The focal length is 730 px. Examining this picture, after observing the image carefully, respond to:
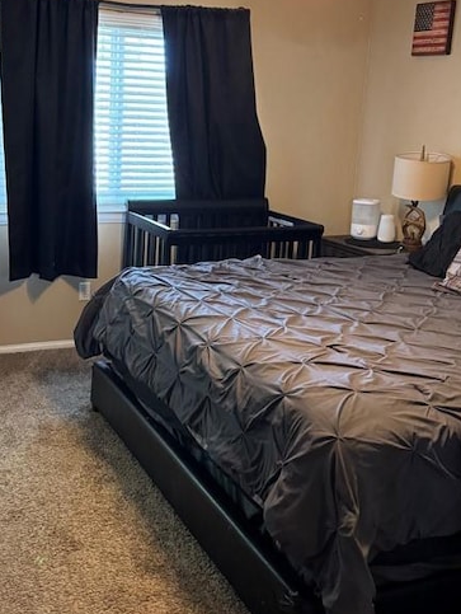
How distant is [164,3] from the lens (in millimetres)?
4378

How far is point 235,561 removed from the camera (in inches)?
91.4

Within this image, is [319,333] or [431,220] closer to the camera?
[319,333]

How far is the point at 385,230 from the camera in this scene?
15.6ft

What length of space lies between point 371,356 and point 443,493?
0.61 meters

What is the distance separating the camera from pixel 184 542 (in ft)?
8.75

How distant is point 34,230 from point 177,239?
893mm

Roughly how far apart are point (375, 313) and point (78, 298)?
217 centimetres

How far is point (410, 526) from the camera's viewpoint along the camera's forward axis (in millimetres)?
1980

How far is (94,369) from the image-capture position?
360 centimetres

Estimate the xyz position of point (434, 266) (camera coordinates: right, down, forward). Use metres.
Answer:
(1.07, -0.22, 3.88)

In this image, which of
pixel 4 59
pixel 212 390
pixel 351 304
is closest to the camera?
pixel 212 390

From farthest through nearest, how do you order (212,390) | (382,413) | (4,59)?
(4,59)
(212,390)
(382,413)

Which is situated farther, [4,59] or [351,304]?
[4,59]

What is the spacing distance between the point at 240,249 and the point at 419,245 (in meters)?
1.14

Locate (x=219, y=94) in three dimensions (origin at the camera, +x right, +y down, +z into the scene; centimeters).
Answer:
(-7, -136, 458)

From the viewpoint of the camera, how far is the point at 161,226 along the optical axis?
4.11 metres

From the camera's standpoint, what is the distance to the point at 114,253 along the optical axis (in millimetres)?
4630

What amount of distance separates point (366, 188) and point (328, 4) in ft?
4.25

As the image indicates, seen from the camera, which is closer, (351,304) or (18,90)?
(351,304)

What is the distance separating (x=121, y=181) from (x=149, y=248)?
0.54 metres

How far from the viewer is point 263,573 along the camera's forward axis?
2161mm

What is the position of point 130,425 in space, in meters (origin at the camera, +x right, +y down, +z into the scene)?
(-0.44, 0.51, 3.16)
